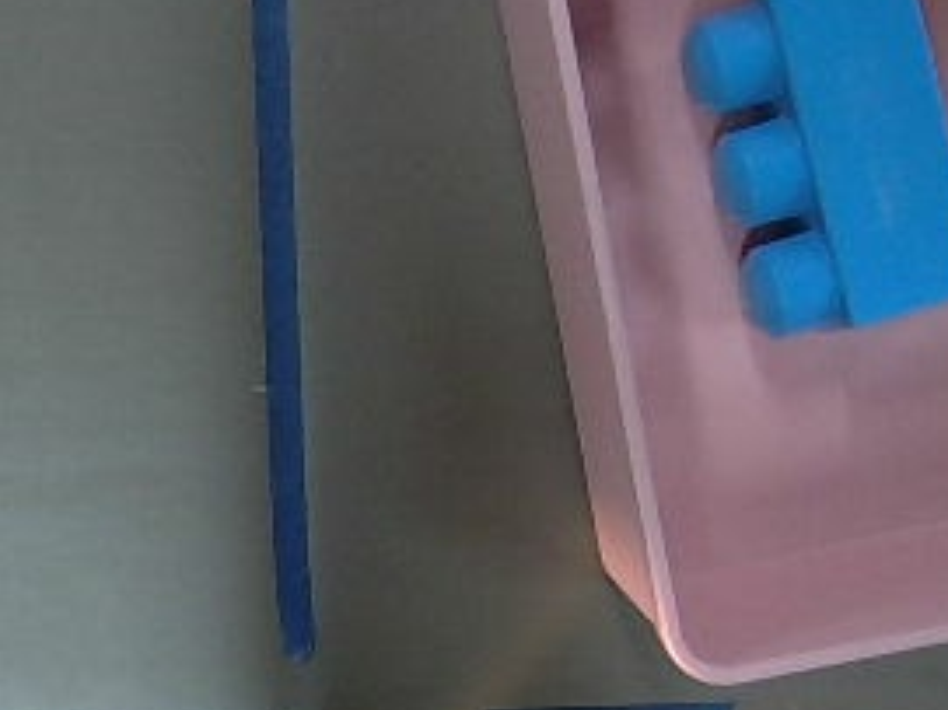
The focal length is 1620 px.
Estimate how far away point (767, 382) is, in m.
0.471
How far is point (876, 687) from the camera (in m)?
0.484
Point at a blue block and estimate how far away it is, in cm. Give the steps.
Location: (837, 162)
Edge pixels: (715, 176), (946, 118)
Apparent size = sqrt((946 - 715)^2 + (176 - 118)^2) = 238 px
Real size ≈ 6.1 cm
Distance = focal length * real size / apparent size = 1620 * 6.1 / 238 = 41.5 cm
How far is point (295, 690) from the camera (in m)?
0.481
